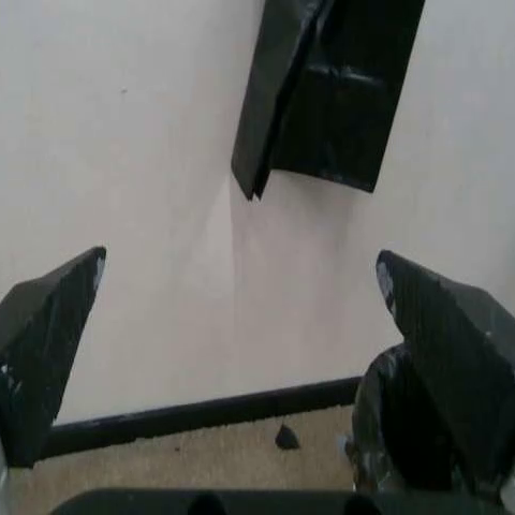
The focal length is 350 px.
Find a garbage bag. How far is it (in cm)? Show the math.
Position in the image: (332, 58)
Endpoints: (249, 80), (394, 112)
Size in the image = sqrt((394 - 249)**2 + (112 - 80)**2) = 148 px
True size ~ 20.3 cm
Depth = focal length * true size / size in the image = 350 * 20.3 / 148 = 48.0 cm
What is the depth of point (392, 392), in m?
0.450
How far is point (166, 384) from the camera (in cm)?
65.1
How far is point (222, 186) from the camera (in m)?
0.542
